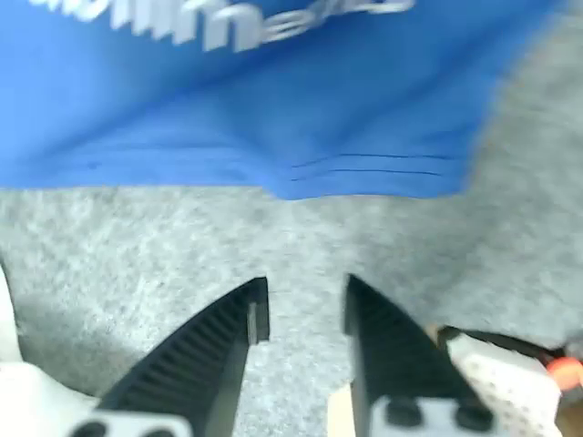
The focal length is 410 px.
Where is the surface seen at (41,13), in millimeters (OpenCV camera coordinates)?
(-90, -75, 149)

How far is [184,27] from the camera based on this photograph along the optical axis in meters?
0.150

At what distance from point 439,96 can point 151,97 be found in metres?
0.114

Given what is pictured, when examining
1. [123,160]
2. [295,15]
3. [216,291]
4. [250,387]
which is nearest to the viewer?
[295,15]

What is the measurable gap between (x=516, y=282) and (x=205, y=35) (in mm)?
180

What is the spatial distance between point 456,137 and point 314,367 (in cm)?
13.4

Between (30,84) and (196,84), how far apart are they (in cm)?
6.4

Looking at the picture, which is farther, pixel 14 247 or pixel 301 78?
pixel 14 247

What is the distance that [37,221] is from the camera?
18.4 centimetres

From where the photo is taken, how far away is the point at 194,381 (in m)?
0.089

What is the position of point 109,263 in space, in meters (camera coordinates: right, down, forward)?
(-0.084, 0.021, 0.193)

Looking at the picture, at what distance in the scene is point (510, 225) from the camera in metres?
0.190

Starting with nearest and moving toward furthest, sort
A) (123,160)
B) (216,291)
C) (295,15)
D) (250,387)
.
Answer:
(295,15)
(123,160)
(216,291)
(250,387)

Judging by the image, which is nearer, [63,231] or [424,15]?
[424,15]

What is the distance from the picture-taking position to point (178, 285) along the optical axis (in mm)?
199

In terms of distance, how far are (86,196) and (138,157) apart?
0.031m

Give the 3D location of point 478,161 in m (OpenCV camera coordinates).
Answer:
(0.081, -0.025, 0.177)

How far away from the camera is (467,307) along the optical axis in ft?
0.680

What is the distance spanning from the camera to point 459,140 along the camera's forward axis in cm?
17.2

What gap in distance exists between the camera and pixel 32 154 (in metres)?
0.171

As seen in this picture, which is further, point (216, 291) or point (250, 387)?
point (250, 387)

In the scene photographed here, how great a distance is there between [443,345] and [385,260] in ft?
0.201

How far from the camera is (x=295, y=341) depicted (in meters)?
0.212
